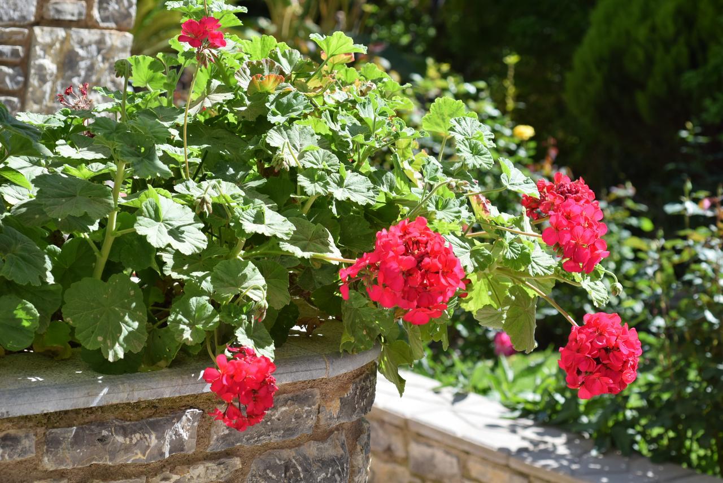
Please tell me the depth of the green leaf at pixel (107, 315) as seen from the camera. 1.33m
From this vantage point, how far off is the bright pink bloom at pixel (408, 271)? 1.28m
For this image, determine the depth of the thin green stem at pixel (110, 222). 1.38m
